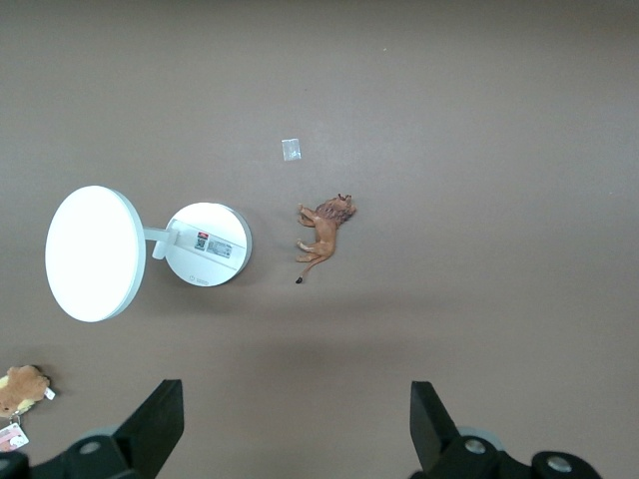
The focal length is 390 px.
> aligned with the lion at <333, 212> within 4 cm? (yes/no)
No.
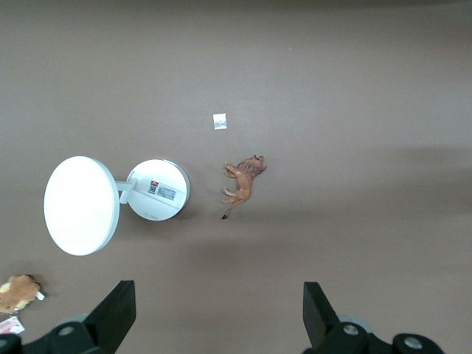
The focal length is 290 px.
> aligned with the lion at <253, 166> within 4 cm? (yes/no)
No.
